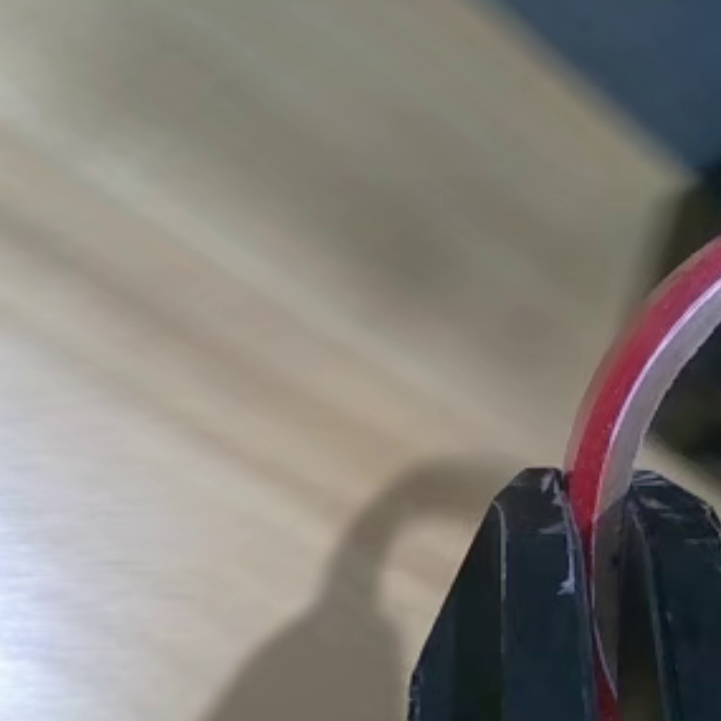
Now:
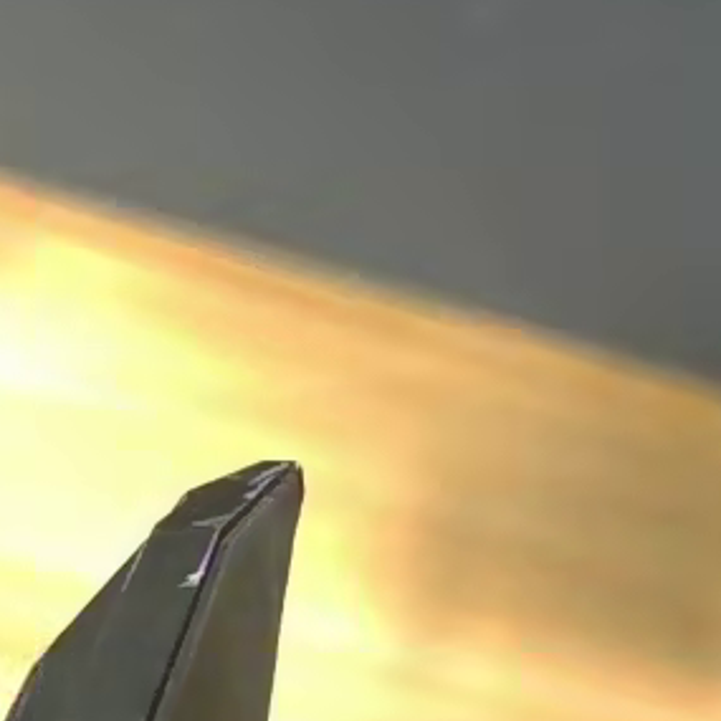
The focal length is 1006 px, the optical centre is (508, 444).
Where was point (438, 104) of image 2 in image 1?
out of view
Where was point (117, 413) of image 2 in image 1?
out of view
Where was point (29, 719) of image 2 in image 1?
on the gripper
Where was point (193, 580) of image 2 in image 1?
on the gripper
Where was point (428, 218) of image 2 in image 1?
out of view
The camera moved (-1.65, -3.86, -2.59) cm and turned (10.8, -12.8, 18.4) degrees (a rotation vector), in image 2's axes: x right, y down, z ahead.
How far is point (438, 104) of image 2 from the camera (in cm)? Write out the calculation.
Match in image 1: out of view, so can't triangulate
Depth by eye ≈ 22.2 cm
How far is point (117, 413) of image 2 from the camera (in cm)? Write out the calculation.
Match in image 1: out of view, so can't triangulate
Depth by eye ≈ 22.7 cm
